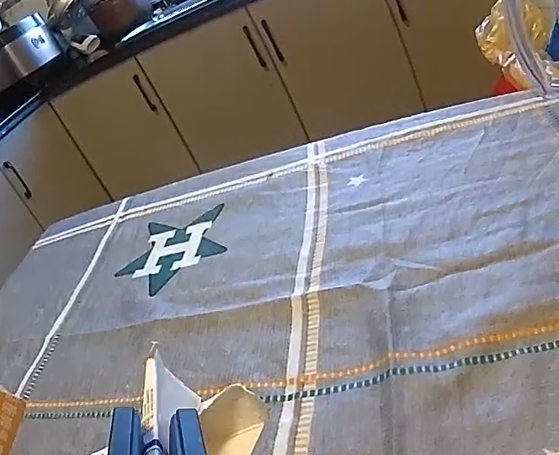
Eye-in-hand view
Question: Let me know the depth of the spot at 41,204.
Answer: Estimated at 140.8 centimeters.

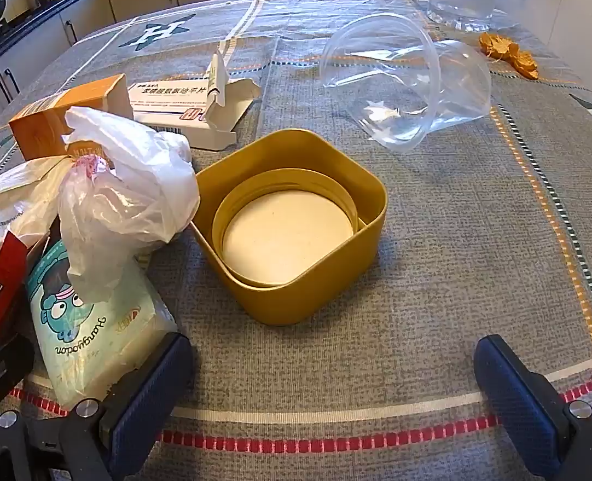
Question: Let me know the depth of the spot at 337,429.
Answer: Estimated at 9.6 centimeters.

